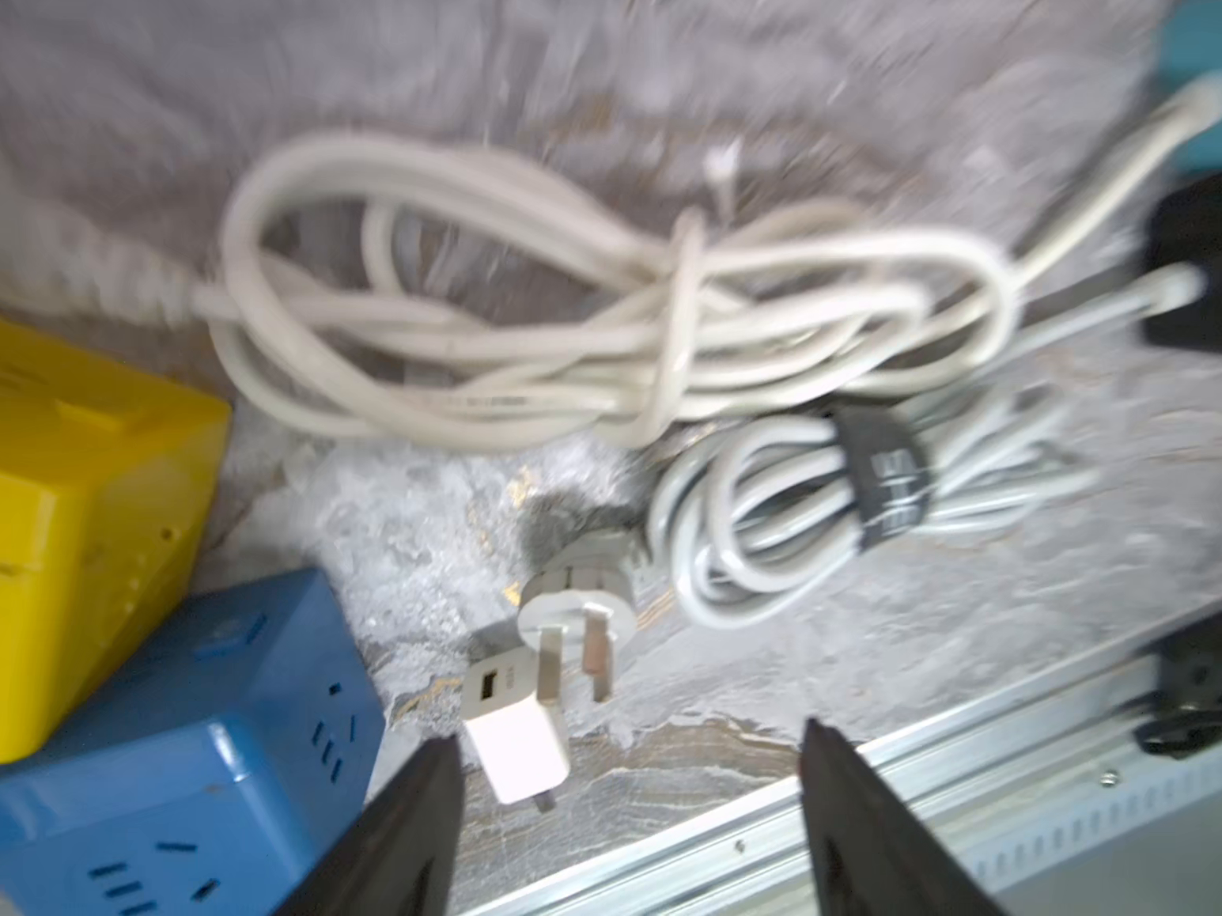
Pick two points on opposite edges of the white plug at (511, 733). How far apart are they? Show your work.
Actual span ≈ 2.7 cm
Edges: (475, 749), (561, 713)
Span in pixels = √((561 - 475)² + (749 - 713)²) = 93 px
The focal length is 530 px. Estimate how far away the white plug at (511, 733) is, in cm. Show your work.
Distance from the camera = focal length × actual span / span in pixels = 530 × 2.7 / 93 = 15.4 cm
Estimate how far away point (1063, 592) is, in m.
0.225
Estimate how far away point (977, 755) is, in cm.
24.8
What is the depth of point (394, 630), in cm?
17.3
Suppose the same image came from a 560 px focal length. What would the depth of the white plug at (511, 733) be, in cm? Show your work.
Distance from the camera = focal length × actual span / span in pixels = 560 × 2.7 / 93 = 16.3 cm
